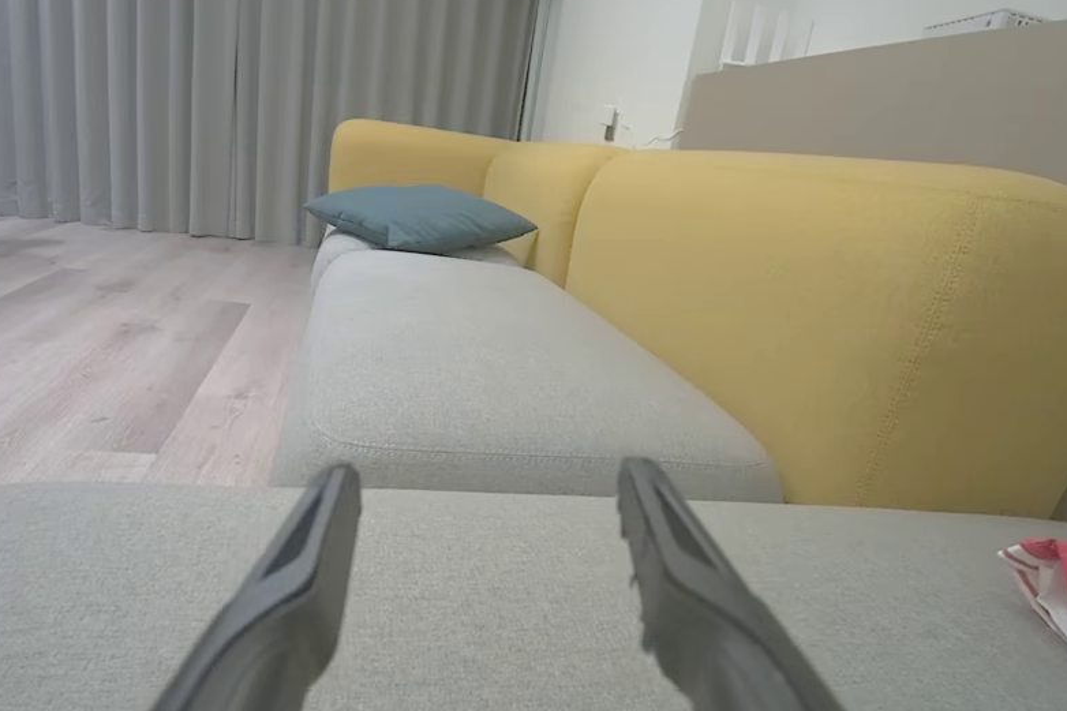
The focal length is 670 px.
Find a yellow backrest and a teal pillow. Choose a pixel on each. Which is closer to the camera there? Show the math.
Yellow backrest: pixel (894, 303), depth ≈ 68.3 cm
Teal pillow: pixel (408, 219), depth ≈ 169.6 cm
Compare the depths: 68.3 < 169.6
Answer: yellow backrest
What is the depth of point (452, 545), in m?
0.425
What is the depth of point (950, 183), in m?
0.679
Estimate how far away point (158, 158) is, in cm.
335.8
